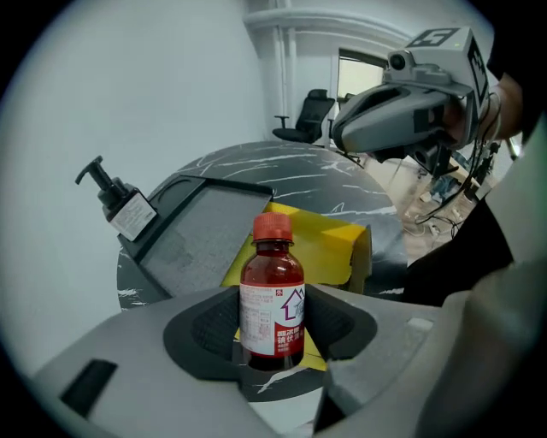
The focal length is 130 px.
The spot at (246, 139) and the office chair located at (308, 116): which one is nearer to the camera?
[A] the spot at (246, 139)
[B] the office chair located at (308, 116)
A
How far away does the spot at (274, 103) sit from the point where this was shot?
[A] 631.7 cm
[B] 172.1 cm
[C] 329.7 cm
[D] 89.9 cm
B
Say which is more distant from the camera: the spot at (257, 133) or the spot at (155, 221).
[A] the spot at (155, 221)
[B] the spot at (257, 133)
B
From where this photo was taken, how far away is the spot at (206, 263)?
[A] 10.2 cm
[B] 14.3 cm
B
